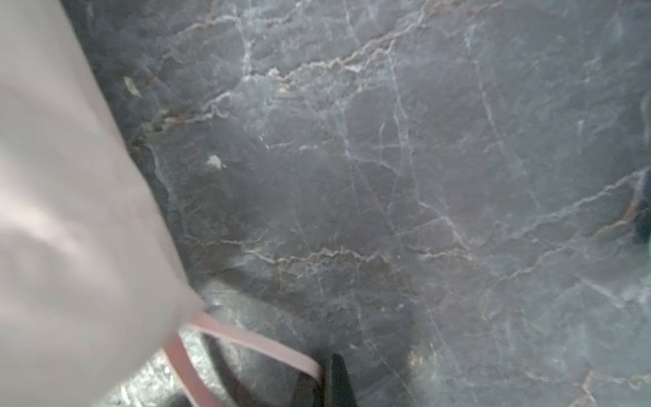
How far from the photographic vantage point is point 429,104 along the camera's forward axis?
92 mm

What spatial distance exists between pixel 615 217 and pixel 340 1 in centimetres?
9.9

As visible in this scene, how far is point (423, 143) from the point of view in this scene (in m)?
0.093

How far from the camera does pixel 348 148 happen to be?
9.3cm

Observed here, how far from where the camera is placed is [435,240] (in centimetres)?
9.6

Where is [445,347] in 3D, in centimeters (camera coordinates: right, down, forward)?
(3.7, 4.1, 9.9)

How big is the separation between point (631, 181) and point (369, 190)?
0.076m

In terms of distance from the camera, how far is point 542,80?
0.092 metres

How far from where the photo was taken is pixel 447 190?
9.4 cm

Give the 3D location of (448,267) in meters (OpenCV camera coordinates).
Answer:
(0.037, 0.018, 0.097)

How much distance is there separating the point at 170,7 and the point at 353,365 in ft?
0.364

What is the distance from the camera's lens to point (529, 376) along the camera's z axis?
10.0 centimetres

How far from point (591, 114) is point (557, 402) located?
82 millimetres

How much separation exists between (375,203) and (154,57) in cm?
7.4

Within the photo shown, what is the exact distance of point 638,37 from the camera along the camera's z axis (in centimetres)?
9.1

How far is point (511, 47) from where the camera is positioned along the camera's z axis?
0.091 metres

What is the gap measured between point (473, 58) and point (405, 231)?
0.049 meters

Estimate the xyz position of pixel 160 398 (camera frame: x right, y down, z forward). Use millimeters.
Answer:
(-52, 58, 99)
